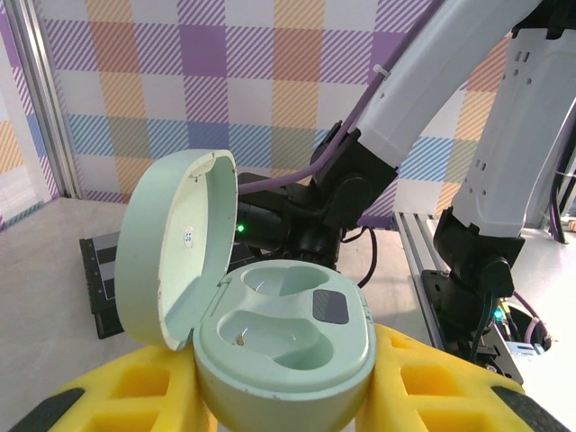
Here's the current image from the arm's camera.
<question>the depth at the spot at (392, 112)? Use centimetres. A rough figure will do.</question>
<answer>About 30 centimetres.</answer>
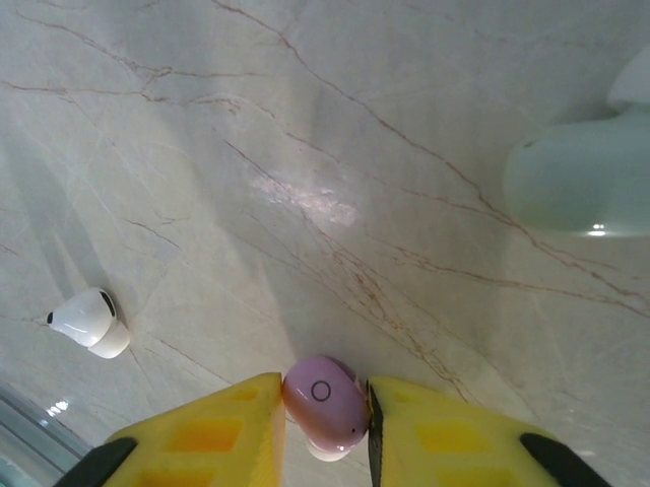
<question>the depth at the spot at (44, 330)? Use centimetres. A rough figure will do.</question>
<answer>About 16 centimetres.</answer>
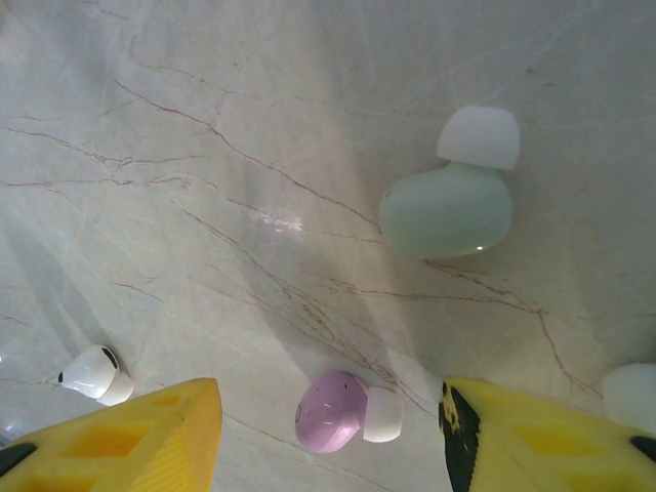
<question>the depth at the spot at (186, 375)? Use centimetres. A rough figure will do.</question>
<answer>About 13 centimetres.</answer>
